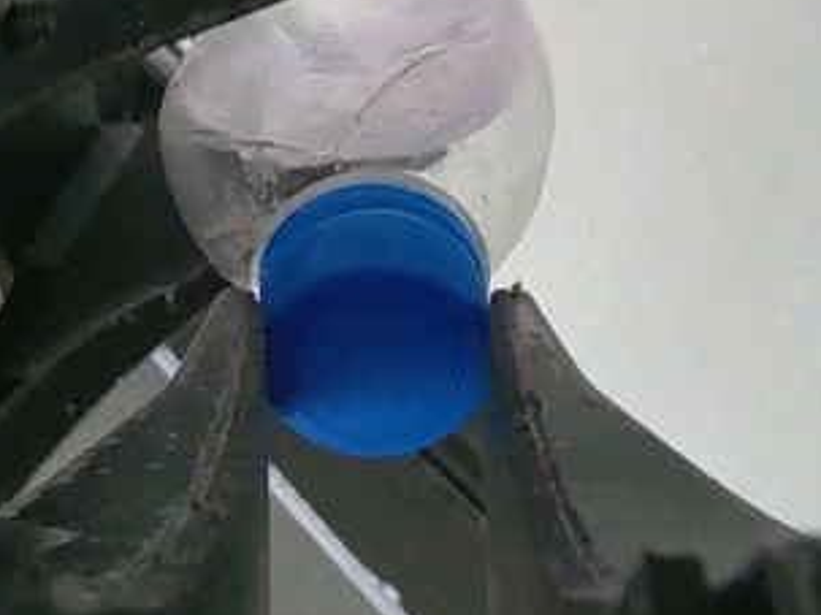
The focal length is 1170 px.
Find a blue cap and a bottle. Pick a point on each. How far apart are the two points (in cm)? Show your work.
Blue cap: at (369, 269), depth ≈ 13.4 cm
Bottle: at (361, 107), depth ≈ 18.8 cm
Gap across the image ≈ 2.2 cm
Depth gap = 18.8 - 13.4 = 5.4 cm
Total distance = √(gap across the image² + depth gap²) = √(2.2² + 5.4²) = 5.8 cm
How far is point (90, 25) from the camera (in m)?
0.183
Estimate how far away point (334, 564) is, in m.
0.496
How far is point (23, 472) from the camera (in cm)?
20.3
